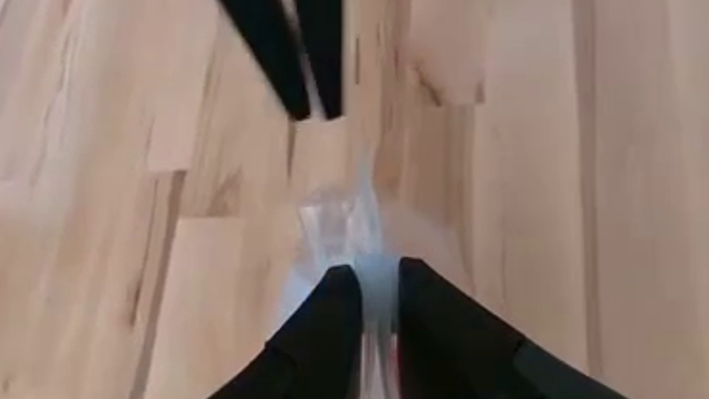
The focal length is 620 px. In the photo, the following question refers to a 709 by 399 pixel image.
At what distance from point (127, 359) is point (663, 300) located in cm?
27.3

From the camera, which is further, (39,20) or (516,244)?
(39,20)

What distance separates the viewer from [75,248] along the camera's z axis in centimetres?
38.3

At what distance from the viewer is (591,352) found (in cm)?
27.4

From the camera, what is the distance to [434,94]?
0.342m

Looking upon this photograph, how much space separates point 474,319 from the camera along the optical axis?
0.083 meters

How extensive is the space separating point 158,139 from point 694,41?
1.005 ft

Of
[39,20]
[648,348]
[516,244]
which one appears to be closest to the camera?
[648,348]

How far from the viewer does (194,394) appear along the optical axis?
32.3 cm

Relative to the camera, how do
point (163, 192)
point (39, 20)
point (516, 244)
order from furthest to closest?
point (39, 20) → point (163, 192) → point (516, 244)

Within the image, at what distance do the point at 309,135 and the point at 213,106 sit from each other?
74 millimetres

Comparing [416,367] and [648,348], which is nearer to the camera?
[416,367]

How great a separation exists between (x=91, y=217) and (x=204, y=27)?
0.148 meters

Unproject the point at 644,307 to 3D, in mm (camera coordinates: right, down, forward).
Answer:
(123, 46, 273)

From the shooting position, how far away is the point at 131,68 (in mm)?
425

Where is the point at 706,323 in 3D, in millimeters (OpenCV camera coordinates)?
(144, 51, 264)

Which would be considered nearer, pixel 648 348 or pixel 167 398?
pixel 648 348

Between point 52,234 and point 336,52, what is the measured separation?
13.71 inches

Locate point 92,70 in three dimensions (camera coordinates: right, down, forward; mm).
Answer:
(-191, -94, 437)

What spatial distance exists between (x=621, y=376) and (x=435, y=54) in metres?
0.189

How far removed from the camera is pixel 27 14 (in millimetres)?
486

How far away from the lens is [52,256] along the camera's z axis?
0.387 metres

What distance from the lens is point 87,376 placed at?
0.346m
